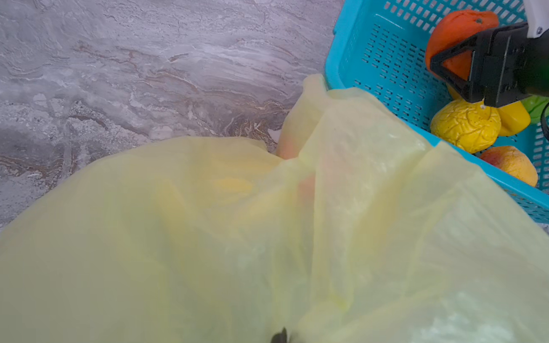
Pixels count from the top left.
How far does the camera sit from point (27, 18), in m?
0.338 meters
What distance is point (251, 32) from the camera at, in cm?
37.9 centimeters
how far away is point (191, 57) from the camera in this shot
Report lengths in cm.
35.5 centimeters
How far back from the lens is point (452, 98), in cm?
39.9 centimeters
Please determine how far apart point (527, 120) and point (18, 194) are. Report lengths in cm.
56.3 centimeters
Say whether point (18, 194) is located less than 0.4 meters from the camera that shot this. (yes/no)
yes
